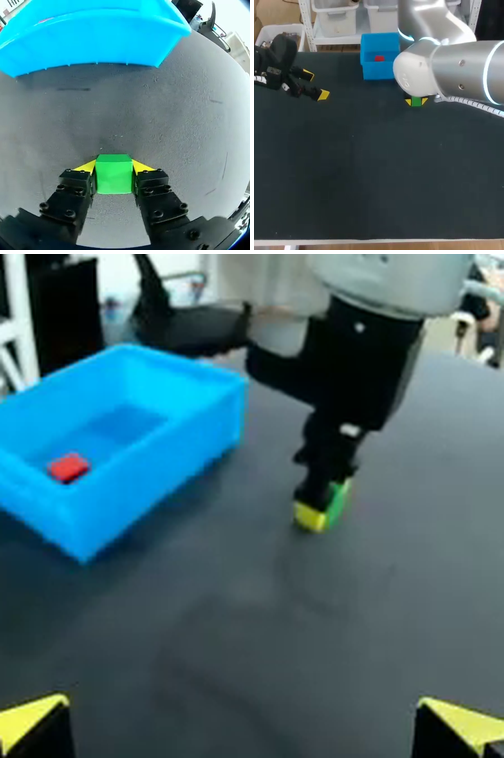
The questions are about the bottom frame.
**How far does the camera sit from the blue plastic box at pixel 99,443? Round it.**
About 18 inches

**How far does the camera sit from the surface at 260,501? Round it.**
About 16 inches

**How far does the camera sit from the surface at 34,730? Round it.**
About 3 inches

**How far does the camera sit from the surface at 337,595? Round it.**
About 13 inches

